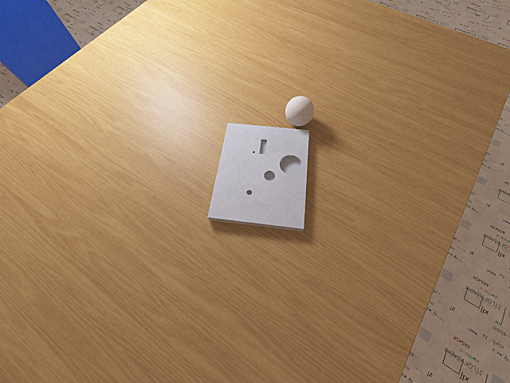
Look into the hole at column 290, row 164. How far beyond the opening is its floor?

0.4 inches

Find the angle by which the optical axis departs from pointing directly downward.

24 deg

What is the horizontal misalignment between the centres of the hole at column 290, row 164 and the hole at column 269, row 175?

1.8 inches

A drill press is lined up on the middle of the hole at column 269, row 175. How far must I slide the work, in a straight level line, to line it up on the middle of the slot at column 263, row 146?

2.5 inches

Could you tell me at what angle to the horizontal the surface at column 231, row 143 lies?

0 deg

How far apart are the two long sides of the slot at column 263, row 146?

0.5 inches

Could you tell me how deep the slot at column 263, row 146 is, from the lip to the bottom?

0.3 inches

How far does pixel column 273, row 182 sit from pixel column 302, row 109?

5.9 inches

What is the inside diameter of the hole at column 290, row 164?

1.7 inches

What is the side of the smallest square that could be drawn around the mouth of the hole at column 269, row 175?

0.8 inches

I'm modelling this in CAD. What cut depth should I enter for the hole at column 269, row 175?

0.4 inches

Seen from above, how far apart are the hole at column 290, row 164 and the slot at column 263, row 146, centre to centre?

2.6 inches

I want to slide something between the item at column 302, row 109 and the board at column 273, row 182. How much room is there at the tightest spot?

0.3 inches

